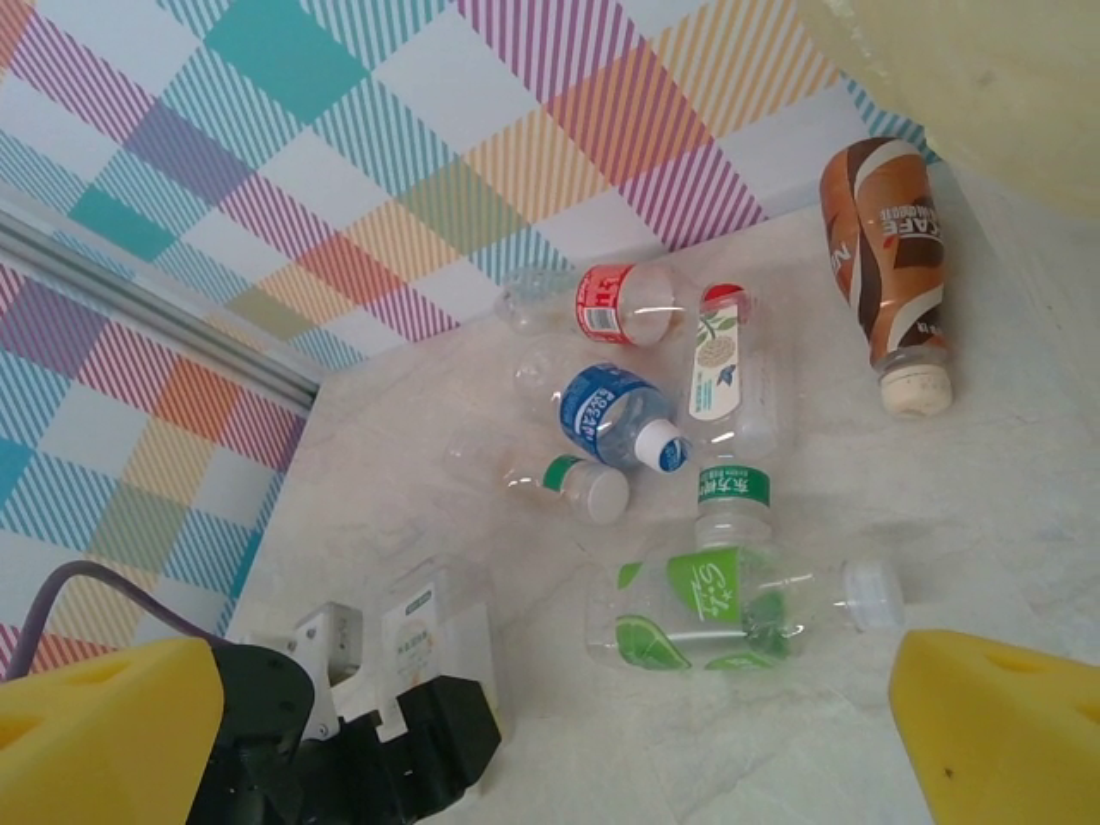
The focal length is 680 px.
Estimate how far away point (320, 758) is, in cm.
34.4
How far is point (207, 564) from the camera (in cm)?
84.0
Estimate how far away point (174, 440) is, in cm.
83.6
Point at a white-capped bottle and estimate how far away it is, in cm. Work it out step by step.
Pixel: (609, 301)
Endpoints: (588, 268), (588, 337)
Span in pixels = 337 − 268 = 69 px
Real span ≈ 5.2 cm
Depth = focal length × real span / span in pixels = 680 × 5.2 / 69 = 51.2 cm
